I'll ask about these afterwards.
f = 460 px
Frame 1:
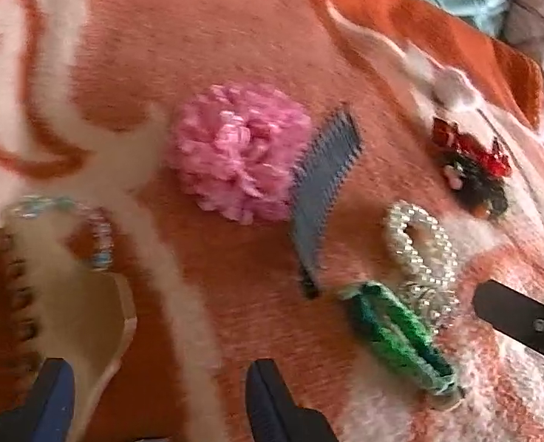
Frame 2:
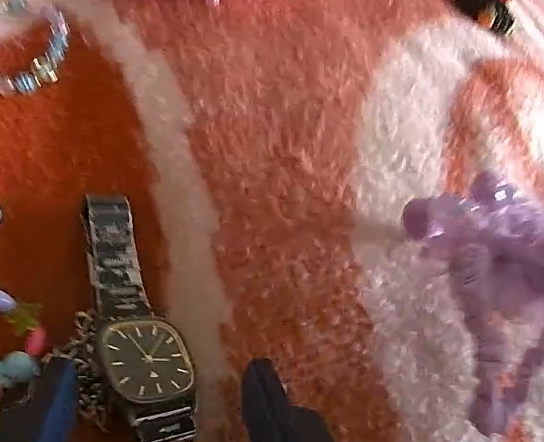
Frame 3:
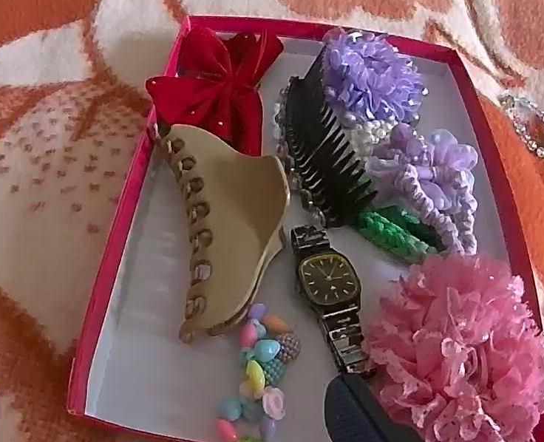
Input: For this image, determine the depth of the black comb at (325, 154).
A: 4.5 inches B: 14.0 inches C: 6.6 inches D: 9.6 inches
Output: D: 9.6 inches
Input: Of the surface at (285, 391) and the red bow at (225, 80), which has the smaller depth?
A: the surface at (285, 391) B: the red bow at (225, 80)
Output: A: the surface at (285, 391)
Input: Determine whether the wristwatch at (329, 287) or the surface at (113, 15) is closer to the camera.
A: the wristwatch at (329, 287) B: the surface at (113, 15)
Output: A: the wristwatch at (329, 287)
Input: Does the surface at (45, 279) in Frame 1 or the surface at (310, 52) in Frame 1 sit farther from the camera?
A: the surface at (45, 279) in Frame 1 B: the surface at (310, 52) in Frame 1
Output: B: the surface at (310, 52) in Frame 1
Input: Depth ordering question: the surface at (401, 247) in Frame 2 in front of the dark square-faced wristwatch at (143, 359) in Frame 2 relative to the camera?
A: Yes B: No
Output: B: No
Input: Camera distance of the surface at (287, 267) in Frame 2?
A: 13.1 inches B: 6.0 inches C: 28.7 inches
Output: B: 6.0 inches
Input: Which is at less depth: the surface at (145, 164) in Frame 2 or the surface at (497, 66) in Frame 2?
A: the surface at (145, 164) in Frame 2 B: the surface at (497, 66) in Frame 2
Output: A: the surface at (145, 164) in Frame 2
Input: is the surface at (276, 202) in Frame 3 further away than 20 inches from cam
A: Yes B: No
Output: B: No
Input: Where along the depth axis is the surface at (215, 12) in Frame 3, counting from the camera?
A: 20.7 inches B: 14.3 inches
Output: B: 14.3 inches
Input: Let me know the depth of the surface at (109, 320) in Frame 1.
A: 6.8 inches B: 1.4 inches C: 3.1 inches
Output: A: 6.8 inches
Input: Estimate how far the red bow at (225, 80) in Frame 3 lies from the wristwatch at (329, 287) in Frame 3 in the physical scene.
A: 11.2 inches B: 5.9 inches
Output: B: 5.9 inches
